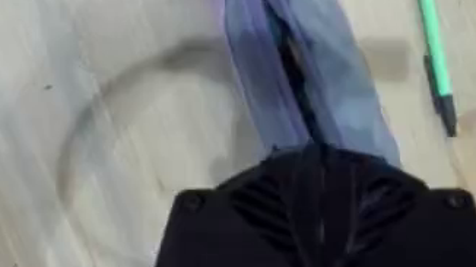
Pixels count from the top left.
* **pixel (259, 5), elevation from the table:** 3.9 inches
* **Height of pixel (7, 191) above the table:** 0.0 inches
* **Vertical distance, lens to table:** 14.9 inches
